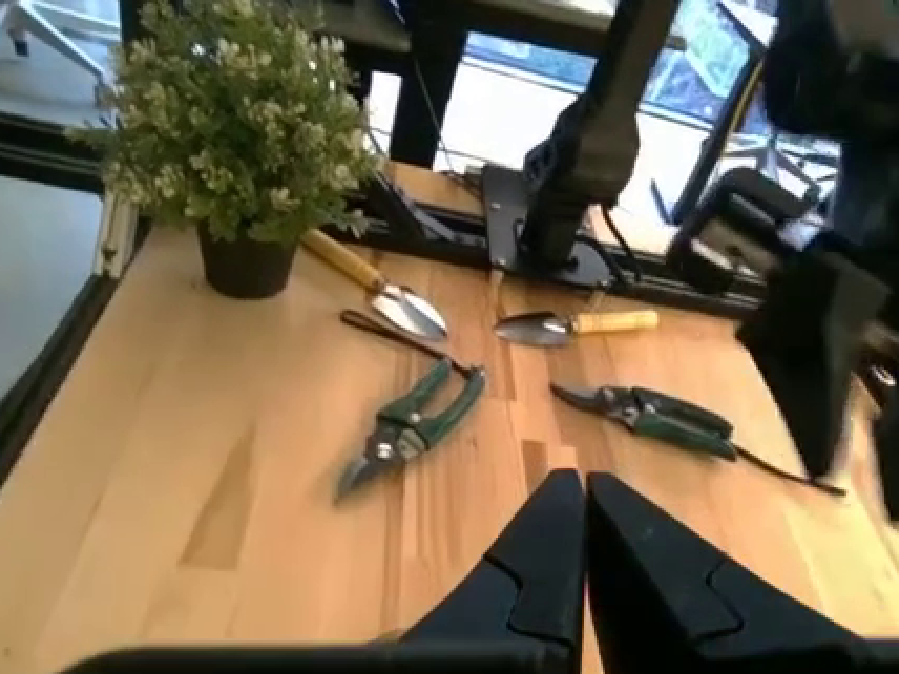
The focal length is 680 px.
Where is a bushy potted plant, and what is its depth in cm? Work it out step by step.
Location: (227, 139)
Opposite edges: (155, 217), (327, 38)
Size in pixels = sqrt((327 - 155)**2 + (217 - 38)**2) = 248 px
Physical size ~ 16.7 cm
Distance from the camera = focal length * physical size / size in pixels = 680 * 16.7 / 248 = 45.8 cm
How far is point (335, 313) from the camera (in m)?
0.576
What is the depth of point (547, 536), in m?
0.079
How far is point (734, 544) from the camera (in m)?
0.519
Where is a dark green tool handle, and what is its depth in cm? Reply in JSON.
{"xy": [652, 427], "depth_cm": 57.5}
